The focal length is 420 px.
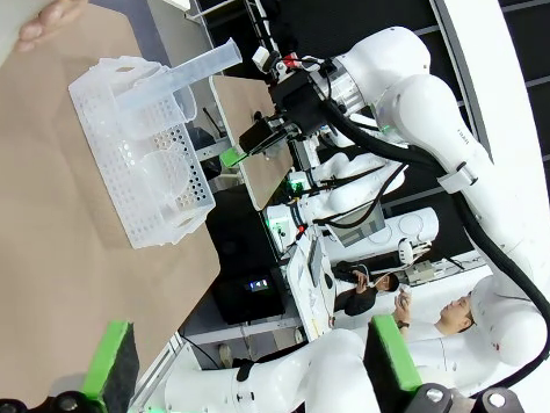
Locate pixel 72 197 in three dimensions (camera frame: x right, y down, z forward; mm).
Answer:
(-265, -12, 508)

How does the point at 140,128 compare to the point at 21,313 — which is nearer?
the point at 21,313

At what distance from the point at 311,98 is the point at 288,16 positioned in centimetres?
446.6

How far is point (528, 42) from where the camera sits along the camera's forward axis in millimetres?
3828

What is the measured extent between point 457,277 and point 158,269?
4402mm

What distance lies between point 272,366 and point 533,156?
15.108 ft

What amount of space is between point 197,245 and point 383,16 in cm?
441.3

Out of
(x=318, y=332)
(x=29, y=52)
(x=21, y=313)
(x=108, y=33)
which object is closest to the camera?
(x=21, y=313)

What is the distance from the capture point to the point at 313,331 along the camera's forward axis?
1.948 meters

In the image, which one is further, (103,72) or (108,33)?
(108,33)

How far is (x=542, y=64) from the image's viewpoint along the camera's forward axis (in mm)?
3861

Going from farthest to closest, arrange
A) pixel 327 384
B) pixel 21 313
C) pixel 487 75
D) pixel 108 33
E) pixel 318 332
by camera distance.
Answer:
1. pixel 487 75
2. pixel 318 332
3. pixel 108 33
4. pixel 327 384
5. pixel 21 313

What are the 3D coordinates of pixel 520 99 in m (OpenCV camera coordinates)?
(2.753, -1.197, 4.041)

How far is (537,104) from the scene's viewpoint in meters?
4.003

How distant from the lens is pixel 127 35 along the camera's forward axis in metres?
0.790

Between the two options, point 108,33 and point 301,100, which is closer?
point 301,100

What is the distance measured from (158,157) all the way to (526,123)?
15.101ft

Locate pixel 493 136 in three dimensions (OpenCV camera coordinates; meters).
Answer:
(2.442, -0.782, 4.207)

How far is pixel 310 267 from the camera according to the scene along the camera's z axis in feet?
7.322

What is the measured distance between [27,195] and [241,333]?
1.805m

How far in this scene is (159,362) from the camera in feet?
2.597

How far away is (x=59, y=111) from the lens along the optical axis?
0.525 metres

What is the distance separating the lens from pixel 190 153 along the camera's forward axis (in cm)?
75.6
